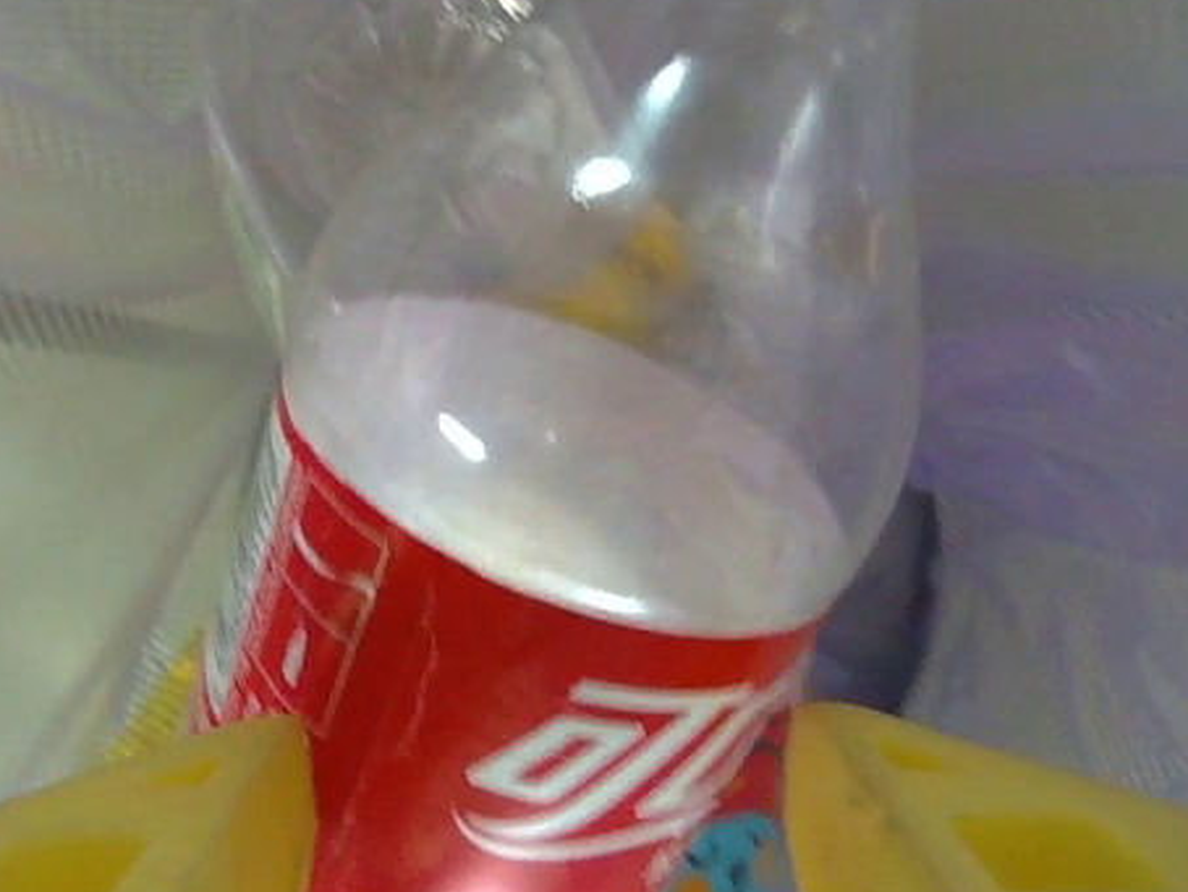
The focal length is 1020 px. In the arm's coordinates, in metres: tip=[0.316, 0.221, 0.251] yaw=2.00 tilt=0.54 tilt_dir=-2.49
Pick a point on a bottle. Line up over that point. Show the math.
Bottle: at (550, 548)
Going straight down, the gripper lands at: (549, 759)
Error right in the picture ≈ 0.003 m
Error up in the picture ≈ 0.021 m
Picture right, in the arm's axes = (cos(yaw), sin(yaw)) = (cos(2.00), sin(2.00)) = (-0.416, 0.909)
Picture up, in the arm's axes = (-sin(yaw), cos(yaw)) = (-0.909, -0.416)
Move = error right × picture right + error up × picture up = 0.003 × (-0.416, 0.909) + 0.021 × (-0.909, -0.416) = (-0.020, -0.006) m
Goal = tip + move = (0.316, 0.221) + (-0.020, -0.006) = (0.296, 0.215) m
Length of the move = √((-0.020)² + (-0.006)²) = 0.021 m
Lined up before moving (within 0.02 m)? 0.021 ≥ 0.02, so no
